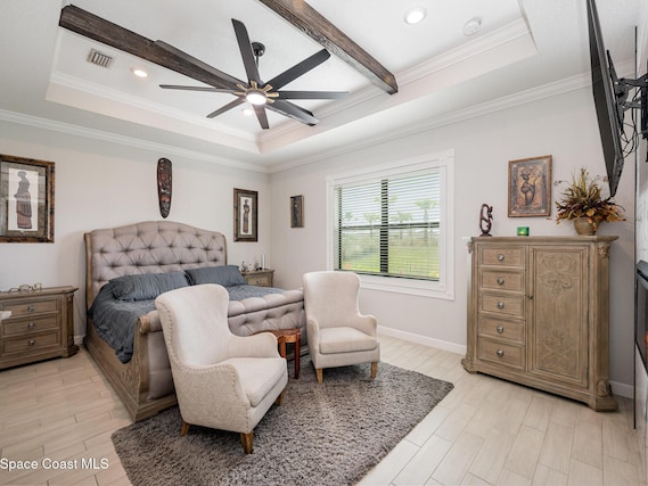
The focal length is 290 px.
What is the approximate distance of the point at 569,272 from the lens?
2.33 metres

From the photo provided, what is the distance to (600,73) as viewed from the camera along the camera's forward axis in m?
1.33

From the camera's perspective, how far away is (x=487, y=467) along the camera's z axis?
1.68 m

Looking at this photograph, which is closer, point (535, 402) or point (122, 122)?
point (535, 402)

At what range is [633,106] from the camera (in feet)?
4.36

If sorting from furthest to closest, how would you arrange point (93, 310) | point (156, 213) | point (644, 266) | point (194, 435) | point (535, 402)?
point (156, 213), point (93, 310), point (535, 402), point (194, 435), point (644, 266)

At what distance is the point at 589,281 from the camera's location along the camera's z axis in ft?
7.36

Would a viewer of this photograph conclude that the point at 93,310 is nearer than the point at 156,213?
Yes

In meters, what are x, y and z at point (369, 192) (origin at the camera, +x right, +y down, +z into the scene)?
(0.65, -0.72, 4.21)

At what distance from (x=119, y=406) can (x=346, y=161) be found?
382cm

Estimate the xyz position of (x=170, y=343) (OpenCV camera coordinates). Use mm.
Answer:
(-968, 630, 1811)

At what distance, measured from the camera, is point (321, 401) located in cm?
229

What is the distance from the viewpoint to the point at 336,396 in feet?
7.75

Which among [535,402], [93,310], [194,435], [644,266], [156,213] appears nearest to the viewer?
[644,266]

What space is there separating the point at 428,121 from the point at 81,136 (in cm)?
418

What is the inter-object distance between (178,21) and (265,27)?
0.66m

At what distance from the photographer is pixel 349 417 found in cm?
209

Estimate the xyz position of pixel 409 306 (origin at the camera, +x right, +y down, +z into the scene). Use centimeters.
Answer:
(108, 81, 372)

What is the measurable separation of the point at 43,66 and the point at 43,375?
274 centimetres

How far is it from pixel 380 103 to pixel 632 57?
1.97m

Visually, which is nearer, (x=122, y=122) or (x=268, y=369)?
(x=268, y=369)

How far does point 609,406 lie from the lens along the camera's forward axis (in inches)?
85.7

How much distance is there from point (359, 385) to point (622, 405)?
1.98 metres
